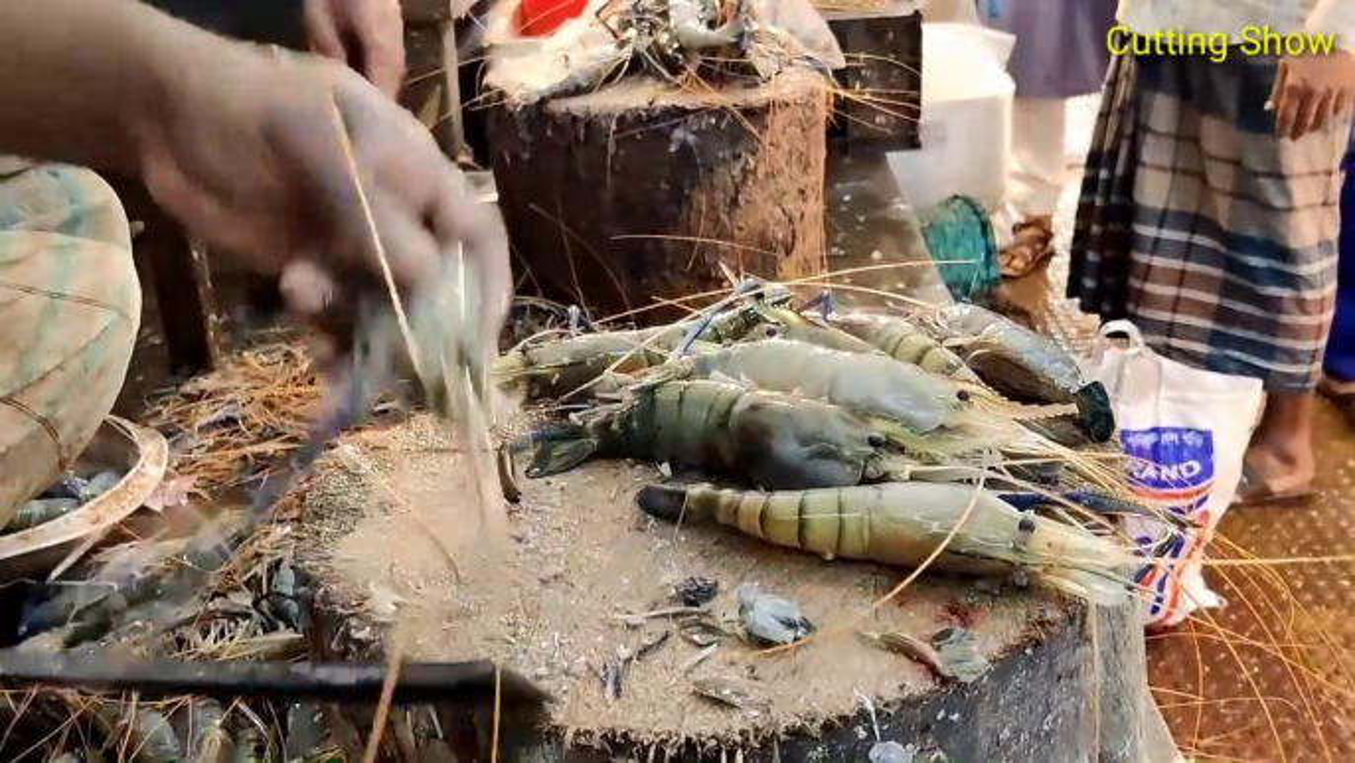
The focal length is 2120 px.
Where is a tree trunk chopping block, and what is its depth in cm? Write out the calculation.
Location: (664, 188)
Edge pixels: (502, 204), (822, 172)
Apparent span = sqrt((822 - 502)**2 + (204 - 172)**2) = 322 px
Actual span ~ 37.0 cm
Distance from the camera = focal length * actual span / apparent span = 2120 * 37.0 / 322 = 243.6 cm
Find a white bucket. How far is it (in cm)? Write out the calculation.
Location: (960, 119)
Edge pixels: (949, 196), (974, 26)
Apparent span = sqrt((974 - 949)**2 + (196 - 26)**2) = 172 px
Actual span ~ 26.2 cm
Distance from the camera = focal length * actual span / apparent span = 2120 * 26.2 / 172 = 322.9 cm
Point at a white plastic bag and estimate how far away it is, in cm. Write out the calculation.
Location: (1178, 459)
Edge pixels: (1126, 321), (1190, 613)
Apparent span = sqrt((1190 - 1126)**2 + (613 - 321)**2) = 299 px
Actual span ~ 33.4 cm
Distance from the camera = focal length * actual span / apparent span = 2120 * 33.4 / 299 = 236.8 cm
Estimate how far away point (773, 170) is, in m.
2.419
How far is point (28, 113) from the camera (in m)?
1.478
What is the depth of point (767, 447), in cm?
169.7
